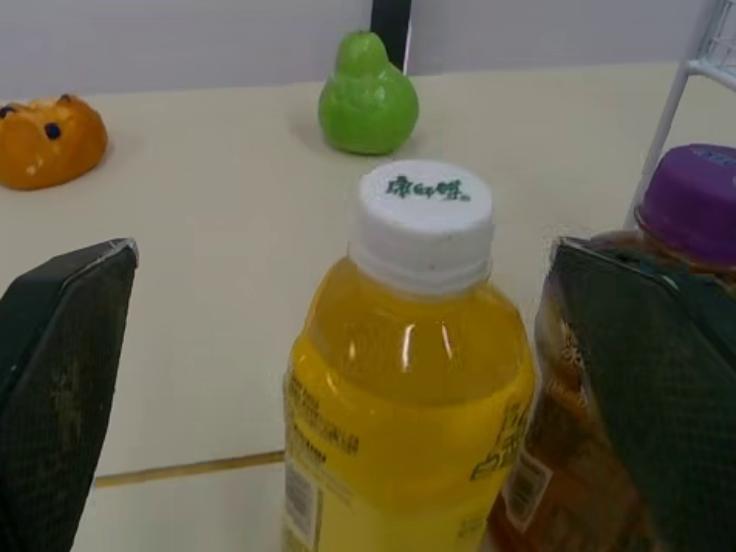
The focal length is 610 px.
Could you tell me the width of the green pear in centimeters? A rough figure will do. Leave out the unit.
7
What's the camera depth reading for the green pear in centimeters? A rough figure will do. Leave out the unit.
43
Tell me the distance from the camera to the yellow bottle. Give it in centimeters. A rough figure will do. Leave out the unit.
12
